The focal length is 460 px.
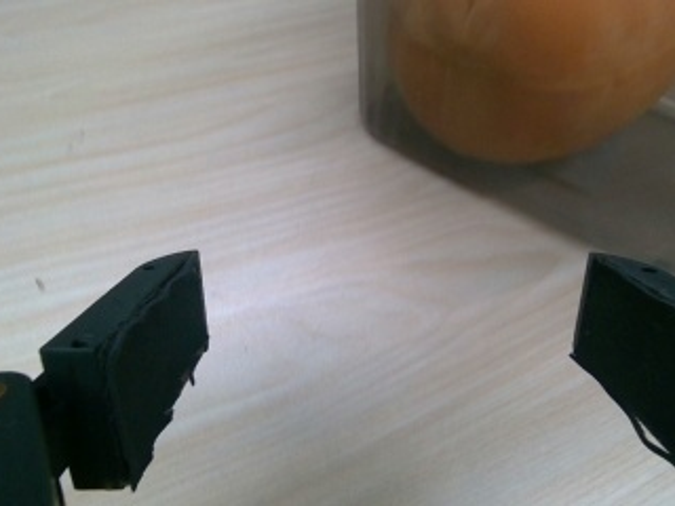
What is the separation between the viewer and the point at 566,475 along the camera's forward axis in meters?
0.154

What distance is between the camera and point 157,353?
74mm

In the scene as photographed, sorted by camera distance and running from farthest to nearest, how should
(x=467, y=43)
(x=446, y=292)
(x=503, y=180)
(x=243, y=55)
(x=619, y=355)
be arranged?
(x=243, y=55)
(x=503, y=180)
(x=446, y=292)
(x=467, y=43)
(x=619, y=355)

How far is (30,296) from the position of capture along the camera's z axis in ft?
0.605

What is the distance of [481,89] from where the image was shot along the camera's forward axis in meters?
0.175

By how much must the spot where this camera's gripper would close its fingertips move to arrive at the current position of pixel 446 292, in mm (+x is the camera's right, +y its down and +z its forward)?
(33, 9, 78)

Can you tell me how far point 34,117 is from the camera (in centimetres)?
23.9

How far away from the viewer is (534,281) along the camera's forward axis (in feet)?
0.642

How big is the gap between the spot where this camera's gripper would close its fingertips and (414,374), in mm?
72

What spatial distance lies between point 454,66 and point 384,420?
0.441ft

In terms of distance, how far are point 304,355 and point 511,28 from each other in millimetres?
137

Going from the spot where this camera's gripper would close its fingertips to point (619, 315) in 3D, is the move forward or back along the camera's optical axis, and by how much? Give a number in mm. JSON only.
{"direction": "back", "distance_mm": 35}

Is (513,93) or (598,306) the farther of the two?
(513,93)

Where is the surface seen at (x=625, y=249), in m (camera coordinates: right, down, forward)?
(0.133, -0.001, 0.206)

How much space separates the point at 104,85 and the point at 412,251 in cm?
19.3

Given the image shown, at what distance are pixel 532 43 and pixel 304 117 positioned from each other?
0.124m

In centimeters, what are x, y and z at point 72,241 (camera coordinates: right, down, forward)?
(-11.4, -0.5, 19.9)

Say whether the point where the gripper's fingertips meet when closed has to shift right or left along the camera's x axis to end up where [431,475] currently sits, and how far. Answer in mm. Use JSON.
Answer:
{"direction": "right", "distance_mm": 19}

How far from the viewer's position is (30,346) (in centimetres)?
17.3

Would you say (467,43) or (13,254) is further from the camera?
(13,254)

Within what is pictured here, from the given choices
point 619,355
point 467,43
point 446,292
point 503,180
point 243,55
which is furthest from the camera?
point 243,55

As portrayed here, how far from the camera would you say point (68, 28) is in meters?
0.283

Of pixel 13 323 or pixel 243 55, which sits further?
pixel 243 55

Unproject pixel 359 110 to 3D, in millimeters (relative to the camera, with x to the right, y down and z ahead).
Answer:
(12, -78, 249)

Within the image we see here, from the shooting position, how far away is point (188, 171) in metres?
0.222

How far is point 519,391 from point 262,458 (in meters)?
0.097

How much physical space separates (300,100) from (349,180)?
0.207 feet
